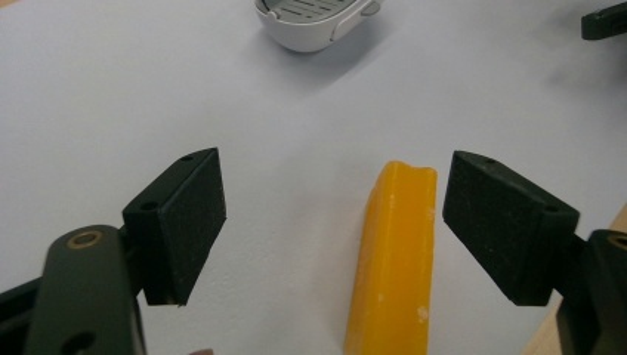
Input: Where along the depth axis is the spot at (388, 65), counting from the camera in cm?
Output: 29.7 cm
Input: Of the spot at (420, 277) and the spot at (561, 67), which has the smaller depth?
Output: The spot at (420, 277)
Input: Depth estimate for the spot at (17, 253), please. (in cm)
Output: 21.2 cm
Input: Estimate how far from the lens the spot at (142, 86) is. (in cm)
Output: 27.4 cm
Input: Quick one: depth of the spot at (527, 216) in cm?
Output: 7.5 cm
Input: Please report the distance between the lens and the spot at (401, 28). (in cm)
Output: 31.9 cm
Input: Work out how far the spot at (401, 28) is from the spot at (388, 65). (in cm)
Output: 5.3 cm
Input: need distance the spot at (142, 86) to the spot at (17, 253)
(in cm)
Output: 15.2 cm
